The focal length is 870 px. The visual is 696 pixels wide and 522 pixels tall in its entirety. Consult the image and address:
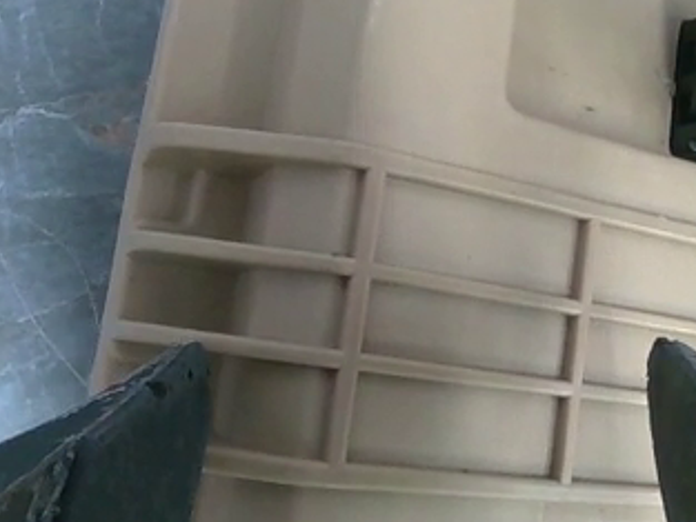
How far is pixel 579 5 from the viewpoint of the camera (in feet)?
0.631

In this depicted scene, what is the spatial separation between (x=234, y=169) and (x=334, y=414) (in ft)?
0.152

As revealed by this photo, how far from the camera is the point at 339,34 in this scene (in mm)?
155

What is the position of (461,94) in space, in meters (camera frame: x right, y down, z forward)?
(0.021, -0.031, 0.159)

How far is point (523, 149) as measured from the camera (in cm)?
16.6

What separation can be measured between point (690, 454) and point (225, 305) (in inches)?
3.20

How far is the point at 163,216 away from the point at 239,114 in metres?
0.023

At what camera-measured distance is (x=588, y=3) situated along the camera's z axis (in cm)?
19.3

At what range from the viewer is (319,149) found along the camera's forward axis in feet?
0.502

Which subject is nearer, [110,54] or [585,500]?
[585,500]

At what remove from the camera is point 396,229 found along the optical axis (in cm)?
15.7

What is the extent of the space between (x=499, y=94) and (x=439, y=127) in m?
0.014

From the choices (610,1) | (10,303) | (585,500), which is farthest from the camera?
(10,303)

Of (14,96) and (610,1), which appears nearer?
(610,1)

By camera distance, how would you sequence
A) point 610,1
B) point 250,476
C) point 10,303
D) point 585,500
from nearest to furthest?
point 250,476 → point 585,500 → point 610,1 → point 10,303

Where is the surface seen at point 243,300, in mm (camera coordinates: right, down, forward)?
(-18, 7, 154)

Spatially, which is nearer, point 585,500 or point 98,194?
point 585,500

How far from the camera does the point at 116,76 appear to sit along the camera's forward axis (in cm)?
35.5

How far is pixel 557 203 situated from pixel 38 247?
233 millimetres

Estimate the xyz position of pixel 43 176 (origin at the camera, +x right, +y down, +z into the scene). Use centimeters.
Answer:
(-11.5, -3.2, 34.4)

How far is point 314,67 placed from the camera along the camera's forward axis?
0.156 m

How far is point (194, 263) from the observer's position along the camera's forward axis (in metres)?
0.154

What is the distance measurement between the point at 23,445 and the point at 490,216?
3.63 inches
